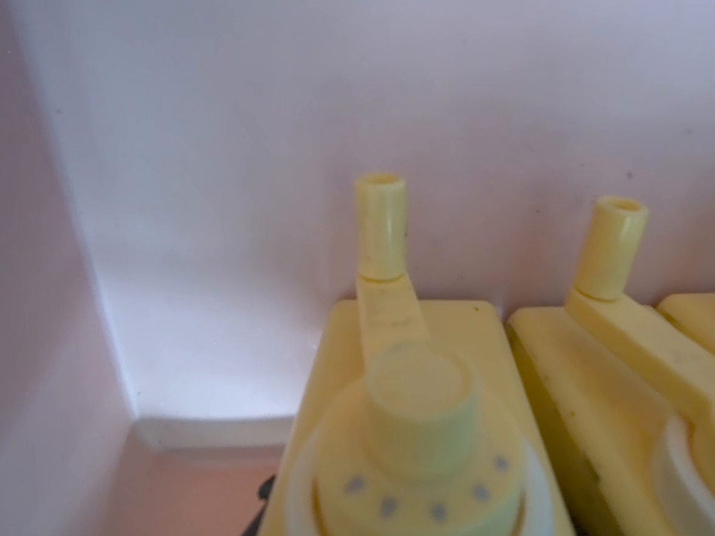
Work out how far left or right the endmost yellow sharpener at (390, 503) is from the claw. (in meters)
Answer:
left by 0.003 m
